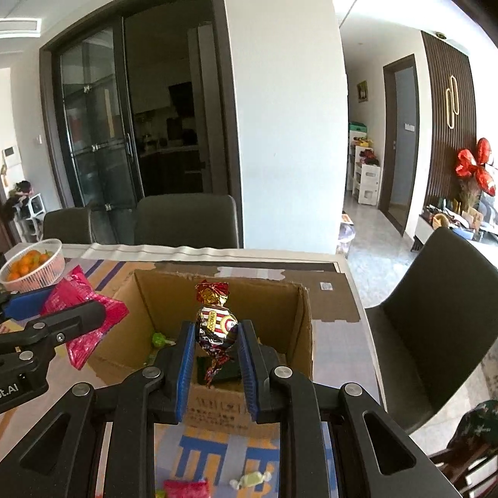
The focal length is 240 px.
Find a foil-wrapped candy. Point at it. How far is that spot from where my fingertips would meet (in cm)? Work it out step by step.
Where the fingertips would meet: pixel (218, 329), depth ≈ 12.9 cm
Foil-wrapped candy: pixel (215, 322), depth ≈ 12.0 cm
Ahead = object depth − fingertip depth = 12.0 − 12.9 = -0.9 cm
Right of the fingertips ≈ -0.1 cm
Down from the fingertips ≈ -0.6 cm
Distance = √(ahead² + right² + down²) = √((-0.9)² + (-0.1)² + (-0.6)²) = 1.1 cm
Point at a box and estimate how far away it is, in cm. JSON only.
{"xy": [160, 300], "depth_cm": 33.5}
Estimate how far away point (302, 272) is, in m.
0.53
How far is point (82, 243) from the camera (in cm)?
81.0
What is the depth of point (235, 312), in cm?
31.0
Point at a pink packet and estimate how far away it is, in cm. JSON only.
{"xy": [73, 289], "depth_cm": 13.8}
